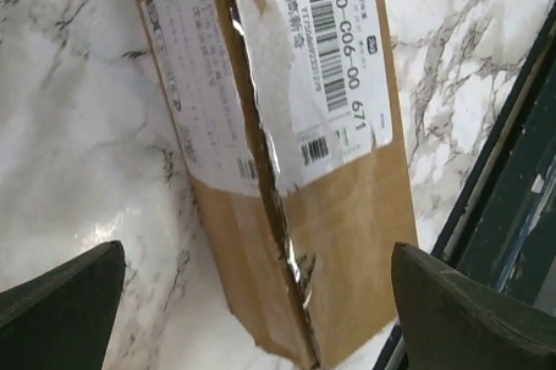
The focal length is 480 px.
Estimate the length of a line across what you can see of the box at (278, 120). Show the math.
True size ≈ 9.4 cm
Edge pixels: (179, 139), (398, 99)
Apparent size = √((398 − 179)² + (139 − 99)²) = 223 px
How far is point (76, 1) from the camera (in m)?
0.19
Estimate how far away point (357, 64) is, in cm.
18.2
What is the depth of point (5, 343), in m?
0.09
